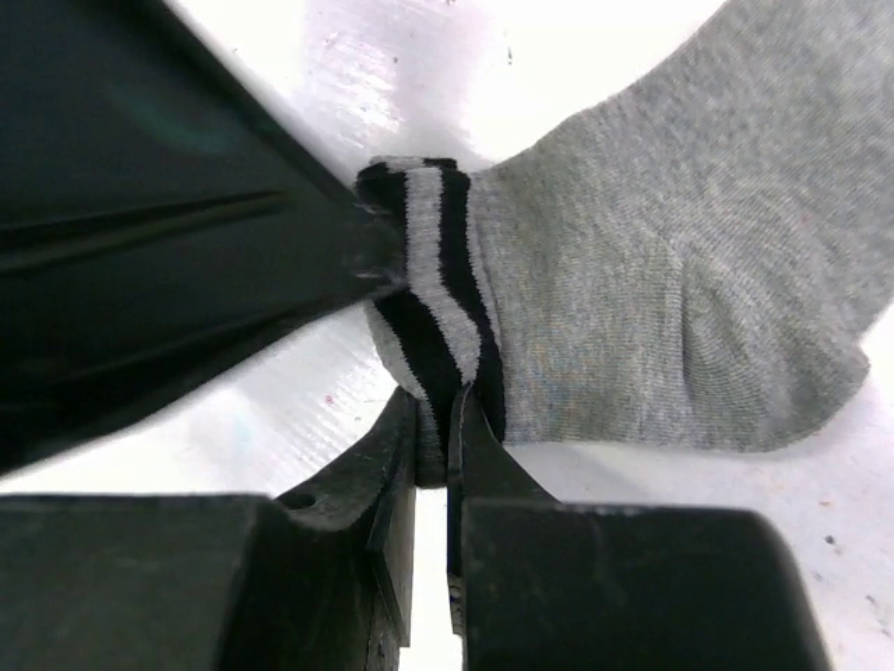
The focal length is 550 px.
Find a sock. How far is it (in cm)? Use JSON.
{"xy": [668, 276], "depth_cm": 13.5}
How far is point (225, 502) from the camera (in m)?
0.03
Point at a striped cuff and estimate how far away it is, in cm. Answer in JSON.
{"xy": [439, 343], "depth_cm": 14.2}
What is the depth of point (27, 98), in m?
0.07
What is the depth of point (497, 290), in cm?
15.2
